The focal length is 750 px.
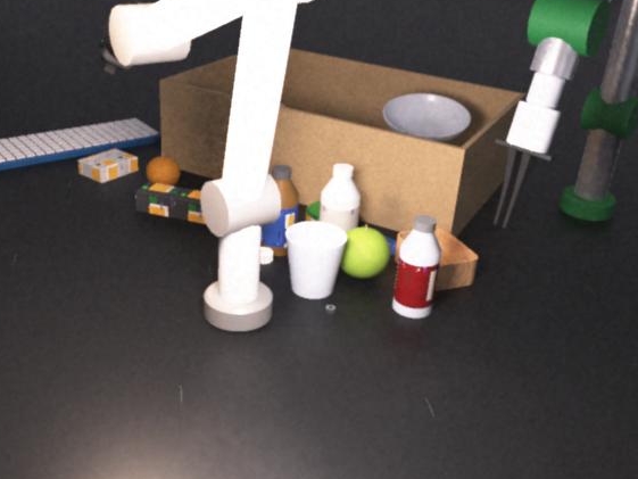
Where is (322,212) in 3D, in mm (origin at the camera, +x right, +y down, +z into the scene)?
(5, -43, 1169)

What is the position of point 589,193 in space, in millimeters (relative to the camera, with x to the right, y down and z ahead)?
(498, -84, 1385)

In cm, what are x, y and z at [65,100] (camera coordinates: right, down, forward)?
(-61.2, -33.5, 180.3)

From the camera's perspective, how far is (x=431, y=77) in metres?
1.573

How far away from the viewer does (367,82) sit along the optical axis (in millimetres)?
1644

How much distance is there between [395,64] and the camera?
2.347m

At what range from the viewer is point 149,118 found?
68.01 inches

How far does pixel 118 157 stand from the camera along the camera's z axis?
1430mm

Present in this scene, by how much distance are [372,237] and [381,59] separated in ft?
4.618

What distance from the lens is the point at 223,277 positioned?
3.210ft

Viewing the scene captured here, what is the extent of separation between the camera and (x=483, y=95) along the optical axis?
60.44 inches

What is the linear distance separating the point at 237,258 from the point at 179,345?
133 millimetres

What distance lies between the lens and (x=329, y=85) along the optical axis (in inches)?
66.58

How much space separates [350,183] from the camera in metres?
1.151

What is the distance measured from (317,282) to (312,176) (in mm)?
324
